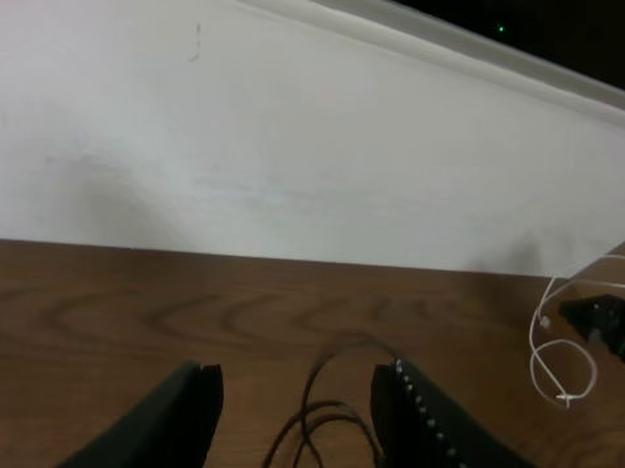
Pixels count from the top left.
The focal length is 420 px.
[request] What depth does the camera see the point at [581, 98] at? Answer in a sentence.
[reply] It's 52.5cm away.
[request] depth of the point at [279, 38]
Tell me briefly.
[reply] Roughly 37.2cm.
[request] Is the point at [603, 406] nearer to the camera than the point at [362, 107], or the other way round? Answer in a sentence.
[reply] That's the point at [362, 107].
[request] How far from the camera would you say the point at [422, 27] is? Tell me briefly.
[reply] Roughly 41.5cm.
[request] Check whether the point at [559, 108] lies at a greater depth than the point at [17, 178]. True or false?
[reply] true
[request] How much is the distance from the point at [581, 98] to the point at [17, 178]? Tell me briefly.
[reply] About 65.7cm apart.
